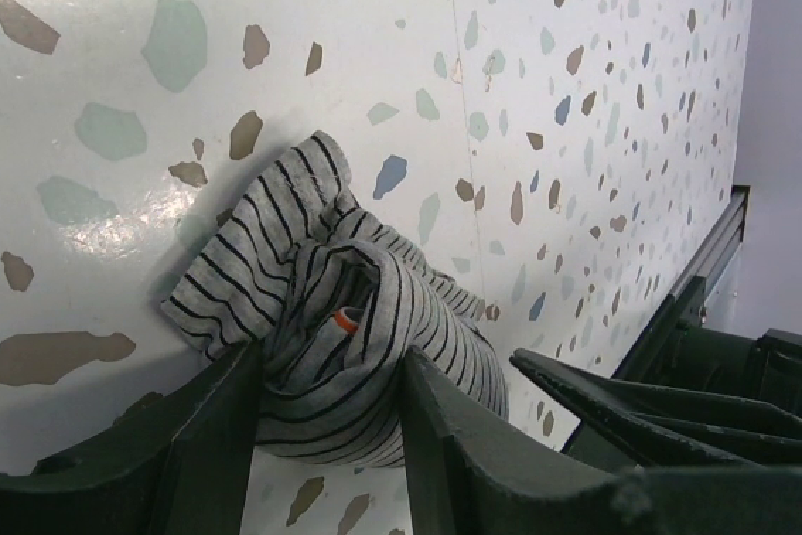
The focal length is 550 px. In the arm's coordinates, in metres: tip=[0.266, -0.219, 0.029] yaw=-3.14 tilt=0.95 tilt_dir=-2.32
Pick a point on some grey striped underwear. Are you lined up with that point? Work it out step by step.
Grey striped underwear: at (303, 275)
Where the gripper would land, going straight down: (328, 355)
Gap right in the picture ≈ -0.002 m
Gap up in the picture ≈ 0.021 m
Picture right, in the arm's axes = (cos(yaw), sin(yaw)) = (cos(-3.14), sin(-3.14)) = (-1.000, -0.002)
Picture up, in the arm's axes = (-sin(yaw), cos(yaw)) = (0.002, -1.000)
Move = gap right * picture right + gap up * picture up = -0.002 * (-1.000, -0.002) + 0.021 * (0.002, -1.000) = (0.002, -0.021) m
Goal = tip + move = (0.266, -0.219) + (0.002, -0.021) = (0.268, -0.240) m
Distance to move = sqrt(0.002^2 + (-0.021)^2) = 0.021 m
Lined up (within 0.02 m)? 0.021 >= 0.02, so no
